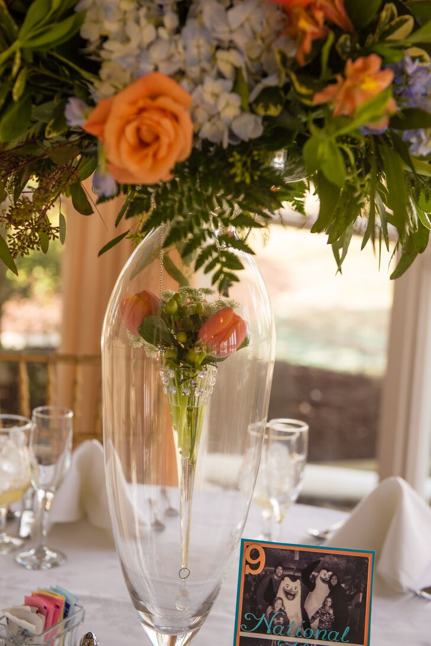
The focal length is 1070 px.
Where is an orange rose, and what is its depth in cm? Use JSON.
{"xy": [145, 130], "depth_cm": 86.7}
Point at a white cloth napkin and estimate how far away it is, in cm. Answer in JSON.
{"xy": [83, 488], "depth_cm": 139.8}
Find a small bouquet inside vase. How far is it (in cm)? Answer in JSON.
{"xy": [185, 367], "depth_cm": 100.2}
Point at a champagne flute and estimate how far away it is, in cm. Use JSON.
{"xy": [48, 477], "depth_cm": 127.0}
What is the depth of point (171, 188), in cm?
91.4
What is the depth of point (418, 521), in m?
1.284
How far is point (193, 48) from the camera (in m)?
0.879
